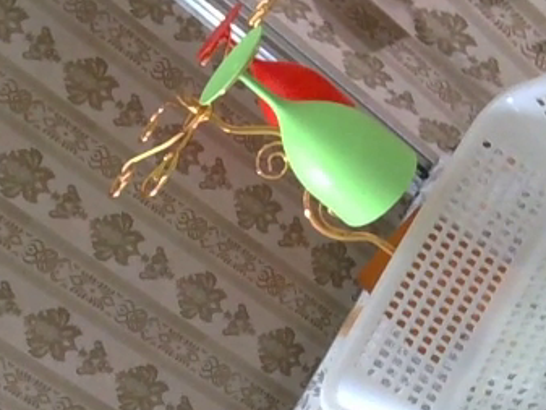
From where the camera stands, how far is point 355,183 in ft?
1.701

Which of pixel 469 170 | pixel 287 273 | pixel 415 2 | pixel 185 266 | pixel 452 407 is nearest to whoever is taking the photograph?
pixel 452 407

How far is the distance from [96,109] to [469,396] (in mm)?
527

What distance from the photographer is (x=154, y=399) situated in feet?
2.559

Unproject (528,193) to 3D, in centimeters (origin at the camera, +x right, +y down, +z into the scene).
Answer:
(23.7, -0.9, 62.9)

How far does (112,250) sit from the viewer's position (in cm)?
77.2

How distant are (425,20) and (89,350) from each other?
534 mm

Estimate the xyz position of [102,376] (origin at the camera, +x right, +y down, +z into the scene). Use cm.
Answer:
(-21.0, 21.3, 75.4)

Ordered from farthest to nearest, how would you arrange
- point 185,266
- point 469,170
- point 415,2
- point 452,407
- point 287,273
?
1. point 287,273
2. point 185,266
3. point 415,2
4. point 469,170
5. point 452,407

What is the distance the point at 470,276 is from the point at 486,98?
0.248 m

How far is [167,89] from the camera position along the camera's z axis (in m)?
0.817

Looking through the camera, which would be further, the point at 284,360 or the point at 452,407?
the point at 284,360

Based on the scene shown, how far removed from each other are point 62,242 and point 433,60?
47.9cm

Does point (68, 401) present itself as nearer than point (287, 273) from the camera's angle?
Yes

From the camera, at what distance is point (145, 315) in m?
0.783

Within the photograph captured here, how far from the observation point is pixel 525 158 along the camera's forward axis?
63.1 centimetres

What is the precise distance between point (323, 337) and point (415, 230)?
1.101 feet

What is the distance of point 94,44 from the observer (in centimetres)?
78.1

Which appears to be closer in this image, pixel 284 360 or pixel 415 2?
pixel 415 2

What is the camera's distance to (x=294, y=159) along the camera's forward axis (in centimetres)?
53.3

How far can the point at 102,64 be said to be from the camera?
783mm

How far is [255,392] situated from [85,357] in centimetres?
23.5

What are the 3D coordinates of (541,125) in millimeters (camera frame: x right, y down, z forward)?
(242, -71, 618)
